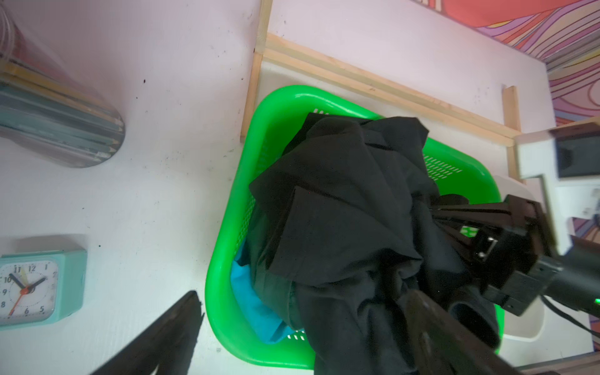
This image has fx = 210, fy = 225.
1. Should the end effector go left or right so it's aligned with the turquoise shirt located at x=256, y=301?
My answer: left.
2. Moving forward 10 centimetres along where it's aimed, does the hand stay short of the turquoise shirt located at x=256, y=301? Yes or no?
no
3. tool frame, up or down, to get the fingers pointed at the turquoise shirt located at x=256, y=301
Move down.
